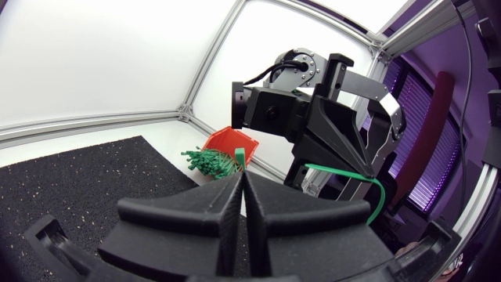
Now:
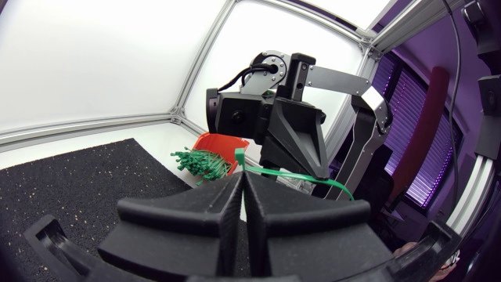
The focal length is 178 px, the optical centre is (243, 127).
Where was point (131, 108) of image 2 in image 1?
[139, 105]
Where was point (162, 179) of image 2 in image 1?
[172, 179]
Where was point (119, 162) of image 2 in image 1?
[127, 160]
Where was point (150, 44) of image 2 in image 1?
[161, 40]
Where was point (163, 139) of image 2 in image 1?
[171, 137]
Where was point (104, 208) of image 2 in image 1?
[113, 209]
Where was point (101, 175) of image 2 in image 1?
[109, 174]
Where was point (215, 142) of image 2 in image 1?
[224, 142]
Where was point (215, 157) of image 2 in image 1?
[225, 157]
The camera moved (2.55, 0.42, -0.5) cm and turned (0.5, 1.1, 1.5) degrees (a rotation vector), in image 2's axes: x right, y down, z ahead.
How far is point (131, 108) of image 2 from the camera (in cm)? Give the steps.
In image 1: (139, 105)
Lens distortion: too large to triangulate
Estimated depth: about 60.9 cm
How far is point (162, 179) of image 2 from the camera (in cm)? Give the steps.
In image 1: (172, 179)
Lens distortion: too large to triangulate
Estimated depth: about 43.2 cm
